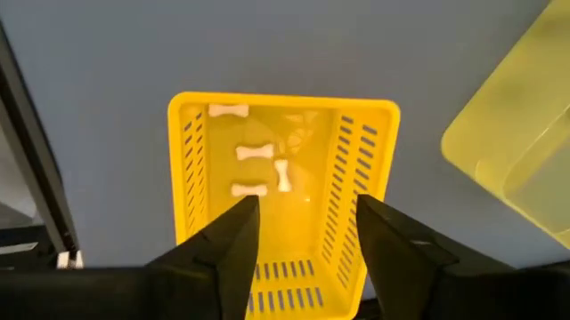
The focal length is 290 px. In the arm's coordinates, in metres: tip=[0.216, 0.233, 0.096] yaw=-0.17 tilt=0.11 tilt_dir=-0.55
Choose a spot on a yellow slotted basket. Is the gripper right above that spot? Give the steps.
Yellow slotted basket: at (280, 160)
Where the gripper would land: (284, 130)
Error right in the image ~ -0.002 m
Error up in the image ~ -0.022 m
Image right, in the arm's axes = (cos(yaw), sin(yaw)) = (cos(-0.17), sin(-0.17)) = (0.986, -0.169)
Image up, in the arm's axes = (-sin(yaw), cos(yaw)) = (0.169, 0.986)
Move = error right * image right + error up * image up = -0.002 * (0.986, -0.169) + (-0.022) * (0.169, 0.986) = (-0.006, -0.021) m
Goal = tip + move = (0.216, 0.233) + (-0.006, -0.021) = (0.210, 0.212) m
Length of the move = sqrt((-0.006)**2 + (-0.021)**2) = 0.022 m
Lined up (within 0.02 m)? 0.022 >= 0.02, so no
